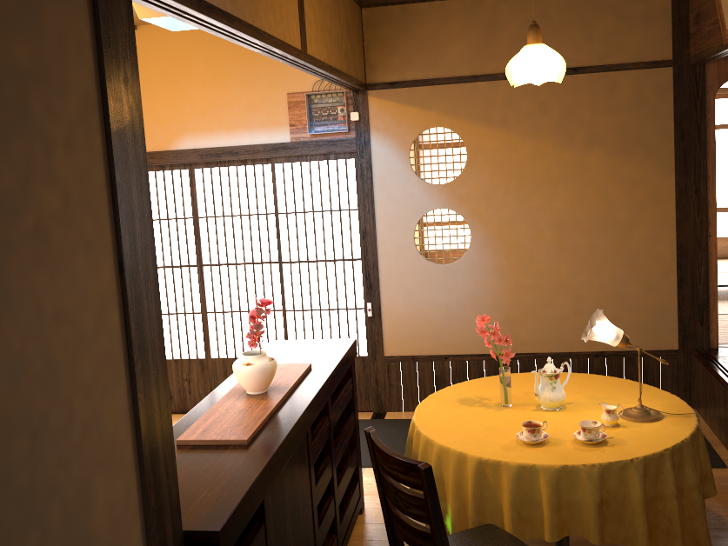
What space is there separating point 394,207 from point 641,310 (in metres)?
1.94

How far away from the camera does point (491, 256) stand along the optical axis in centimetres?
567

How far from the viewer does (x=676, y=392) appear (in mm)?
5598

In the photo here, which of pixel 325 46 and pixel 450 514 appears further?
pixel 325 46

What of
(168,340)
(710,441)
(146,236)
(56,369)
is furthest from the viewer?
(168,340)

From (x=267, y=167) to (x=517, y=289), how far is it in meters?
3.29

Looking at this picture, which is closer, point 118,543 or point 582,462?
point 118,543

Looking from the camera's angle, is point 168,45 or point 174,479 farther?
point 168,45

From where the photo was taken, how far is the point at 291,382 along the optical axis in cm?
344

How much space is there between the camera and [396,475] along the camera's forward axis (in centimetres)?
266

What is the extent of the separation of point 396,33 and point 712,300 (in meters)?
2.96

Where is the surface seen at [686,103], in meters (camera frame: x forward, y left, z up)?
(5.27, -2.23, 1.17)

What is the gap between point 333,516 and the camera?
3.63 metres

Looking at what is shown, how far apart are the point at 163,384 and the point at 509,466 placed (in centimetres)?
164

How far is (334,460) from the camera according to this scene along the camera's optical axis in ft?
12.0

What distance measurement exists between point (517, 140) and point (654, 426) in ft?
8.67

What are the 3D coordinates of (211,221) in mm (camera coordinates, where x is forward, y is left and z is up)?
(8122, 1603, 547)

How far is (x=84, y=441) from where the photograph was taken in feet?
5.56

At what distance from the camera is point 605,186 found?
5.46 metres

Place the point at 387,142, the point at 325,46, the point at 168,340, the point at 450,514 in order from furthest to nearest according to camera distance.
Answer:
the point at 168,340 > the point at 387,142 > the point at 325,46 > the point at 450,514

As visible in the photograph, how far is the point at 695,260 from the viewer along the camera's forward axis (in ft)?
17.8

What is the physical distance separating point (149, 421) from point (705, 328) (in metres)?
4.61

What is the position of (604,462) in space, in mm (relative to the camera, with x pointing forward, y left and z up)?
(3090, -955, -751)
